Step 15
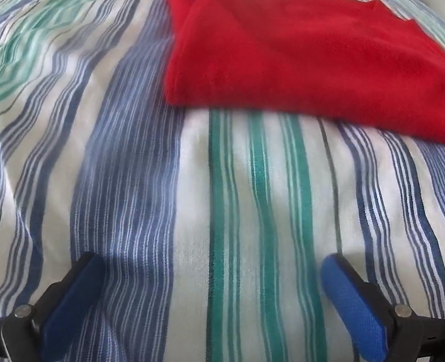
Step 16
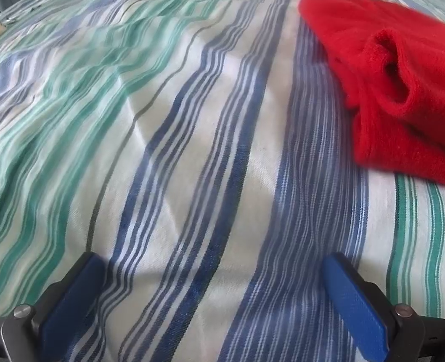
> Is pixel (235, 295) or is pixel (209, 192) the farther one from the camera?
pixel (209, 192)
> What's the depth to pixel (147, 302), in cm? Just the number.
8.2
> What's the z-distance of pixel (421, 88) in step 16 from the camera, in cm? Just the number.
8.2
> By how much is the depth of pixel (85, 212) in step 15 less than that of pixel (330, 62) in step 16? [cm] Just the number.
6.2
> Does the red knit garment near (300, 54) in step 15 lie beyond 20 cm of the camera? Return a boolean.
False
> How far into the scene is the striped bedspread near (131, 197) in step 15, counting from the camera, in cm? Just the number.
10.8
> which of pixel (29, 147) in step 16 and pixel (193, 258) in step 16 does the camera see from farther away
pixel (29, 147) in step 16
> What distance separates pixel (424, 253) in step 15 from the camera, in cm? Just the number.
9.9
